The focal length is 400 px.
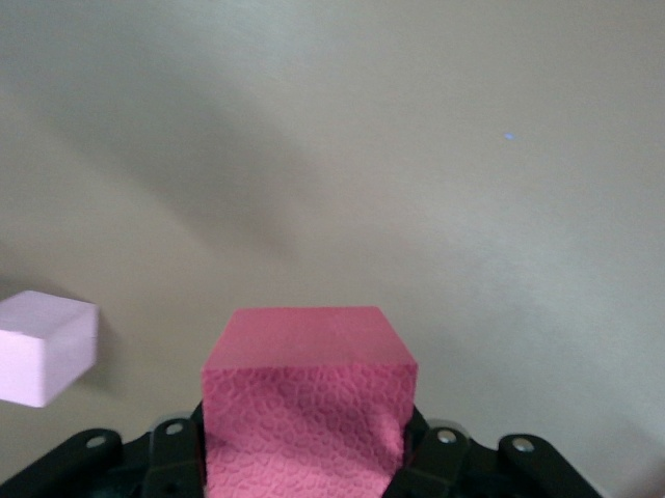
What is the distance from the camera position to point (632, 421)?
0.350 metres

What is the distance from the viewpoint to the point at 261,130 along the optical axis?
297 millimetres

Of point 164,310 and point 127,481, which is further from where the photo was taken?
point 164,310

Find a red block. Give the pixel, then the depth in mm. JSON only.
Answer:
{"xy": [309, 398], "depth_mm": 111}

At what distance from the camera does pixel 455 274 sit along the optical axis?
32.1cm

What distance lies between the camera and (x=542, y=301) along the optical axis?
0.324 meters

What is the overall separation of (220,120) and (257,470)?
0.251m

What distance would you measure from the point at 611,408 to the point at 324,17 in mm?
394

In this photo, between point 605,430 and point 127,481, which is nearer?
point 127,481

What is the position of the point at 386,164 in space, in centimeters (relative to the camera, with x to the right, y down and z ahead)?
(3.7, -6.6, 30.0)

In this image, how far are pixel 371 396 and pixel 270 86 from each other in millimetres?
245

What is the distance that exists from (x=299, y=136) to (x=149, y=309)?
19.3 centimetres

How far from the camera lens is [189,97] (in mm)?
292

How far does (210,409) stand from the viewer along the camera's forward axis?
0.110 meters

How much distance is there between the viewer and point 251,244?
0.321 m

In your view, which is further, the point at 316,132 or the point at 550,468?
the point at 316,132

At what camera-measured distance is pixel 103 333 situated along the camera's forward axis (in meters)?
0.349

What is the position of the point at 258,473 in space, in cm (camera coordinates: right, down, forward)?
(-2.2, 6.3, 11.4)
